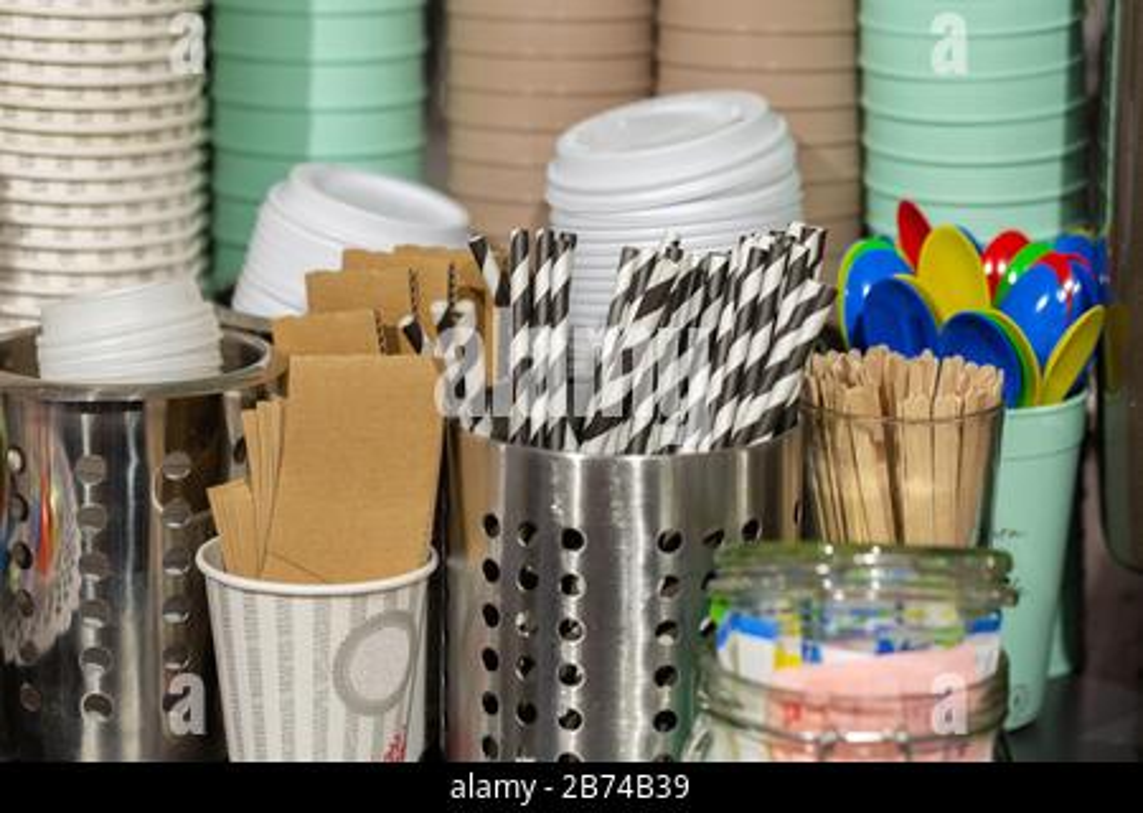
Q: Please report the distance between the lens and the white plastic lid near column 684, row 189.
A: Approx. 1.29 meters.
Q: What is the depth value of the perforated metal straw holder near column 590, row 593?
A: Approx. 1.15 meters.
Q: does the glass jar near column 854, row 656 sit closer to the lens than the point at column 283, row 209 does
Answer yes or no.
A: Yes.
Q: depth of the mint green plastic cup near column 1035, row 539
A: Approx. 1.30 meters.
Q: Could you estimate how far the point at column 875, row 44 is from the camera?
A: Approx. 1.38 meters.
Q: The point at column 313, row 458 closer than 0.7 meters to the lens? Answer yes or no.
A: No.
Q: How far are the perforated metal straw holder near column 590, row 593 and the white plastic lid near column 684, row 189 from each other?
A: Approx. 0.20 meters.
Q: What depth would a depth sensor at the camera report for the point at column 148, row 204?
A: Approx. 1.35 meters.
